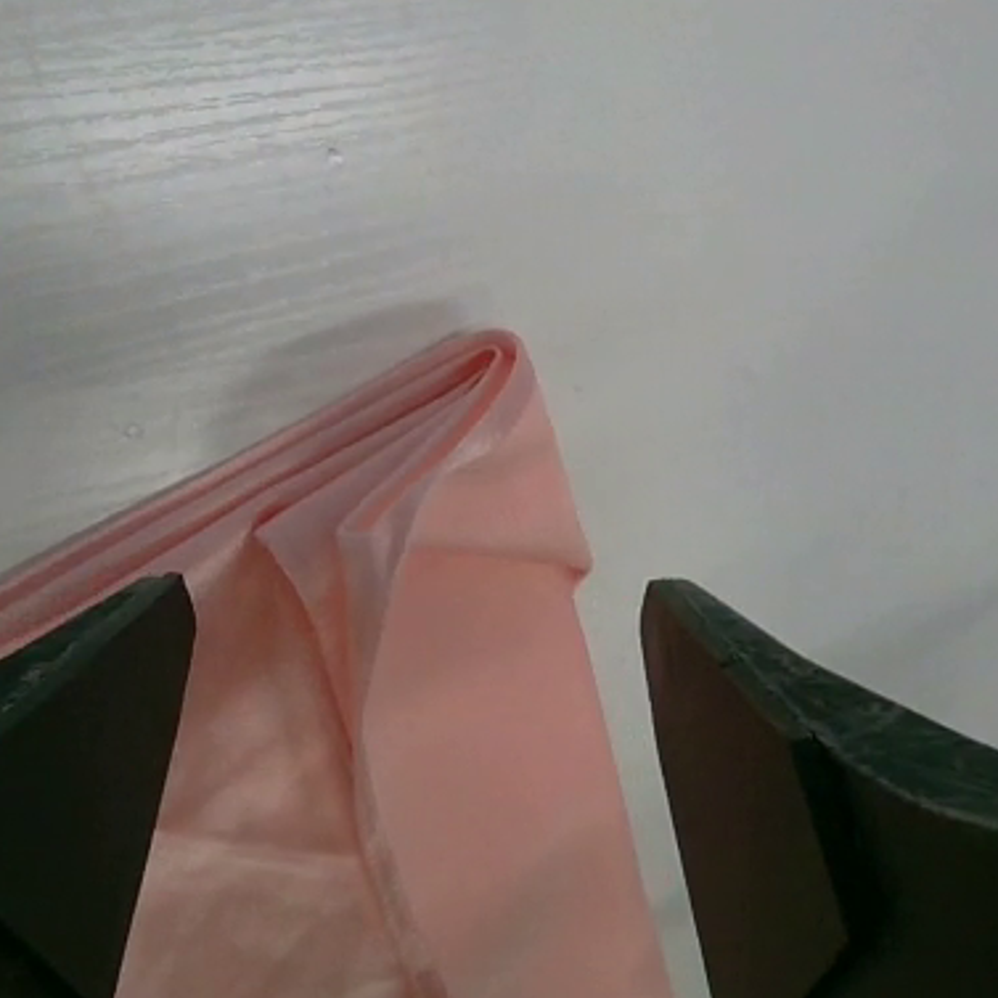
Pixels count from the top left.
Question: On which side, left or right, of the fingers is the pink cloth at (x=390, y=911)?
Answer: left

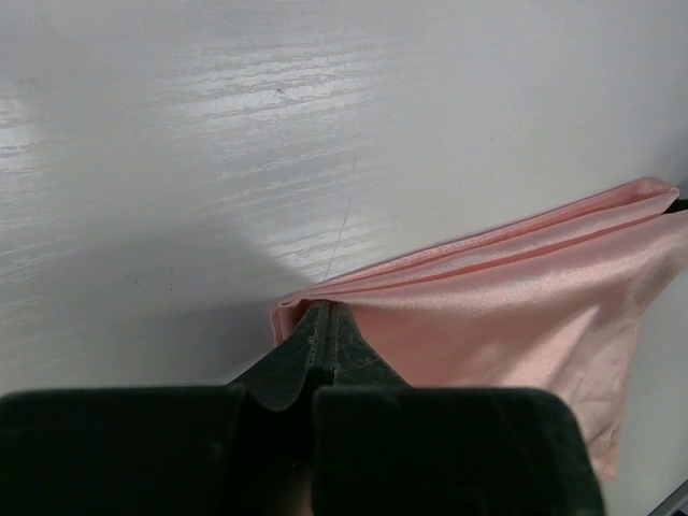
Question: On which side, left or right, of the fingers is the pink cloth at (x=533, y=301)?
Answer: right

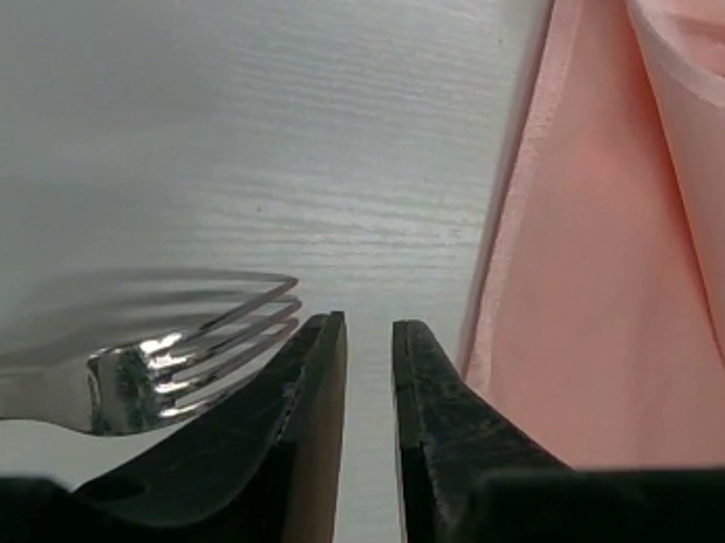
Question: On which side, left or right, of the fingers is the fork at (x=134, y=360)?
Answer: left

